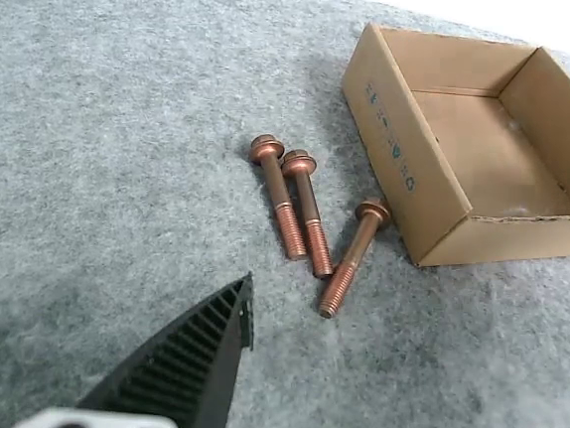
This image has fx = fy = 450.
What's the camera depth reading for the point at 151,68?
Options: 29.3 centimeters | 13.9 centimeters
29.3 centimeters
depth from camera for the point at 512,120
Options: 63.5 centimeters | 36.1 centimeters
36.1 centimeters
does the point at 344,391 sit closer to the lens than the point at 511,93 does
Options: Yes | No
Yes
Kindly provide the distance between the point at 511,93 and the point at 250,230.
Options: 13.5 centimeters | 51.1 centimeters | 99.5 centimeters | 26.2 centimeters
26.2 centimeters
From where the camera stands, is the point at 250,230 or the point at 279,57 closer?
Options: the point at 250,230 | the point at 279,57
the point at 250,230
